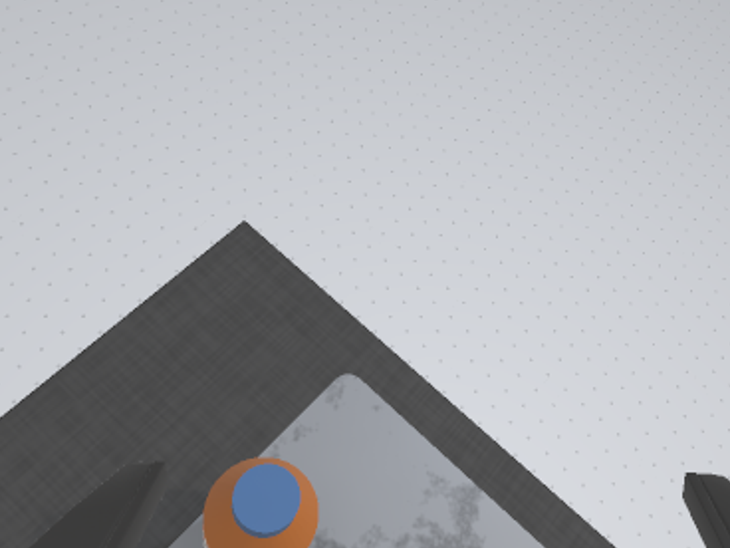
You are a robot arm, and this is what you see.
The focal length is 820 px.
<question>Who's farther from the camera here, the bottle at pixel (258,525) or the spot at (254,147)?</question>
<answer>The spot at (254,147).</answer>
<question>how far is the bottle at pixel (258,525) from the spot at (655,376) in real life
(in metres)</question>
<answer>1.34 metres.</answer>
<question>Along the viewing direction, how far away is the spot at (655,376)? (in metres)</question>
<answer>1.56 metres.</answer>
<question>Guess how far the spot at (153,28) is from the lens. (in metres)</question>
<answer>1.73 metres.</answer>
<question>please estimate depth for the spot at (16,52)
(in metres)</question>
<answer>1.65 metres.</answer>
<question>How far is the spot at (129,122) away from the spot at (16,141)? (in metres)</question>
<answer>0.20 metres.</answer>
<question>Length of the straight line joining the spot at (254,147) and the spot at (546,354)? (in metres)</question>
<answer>0.70 metres.</answer>
